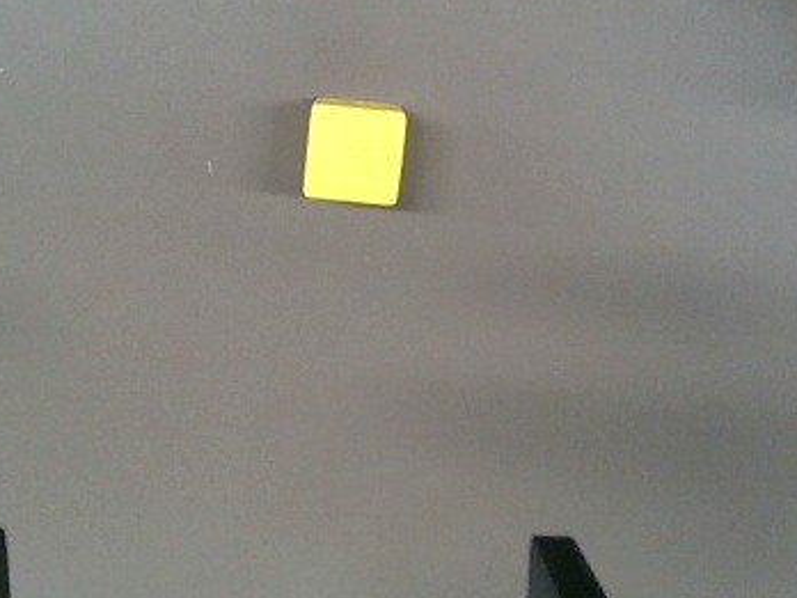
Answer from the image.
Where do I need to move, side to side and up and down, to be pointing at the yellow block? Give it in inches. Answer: 1.0 right; 2.9 up
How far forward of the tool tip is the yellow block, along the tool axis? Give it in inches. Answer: 12.0
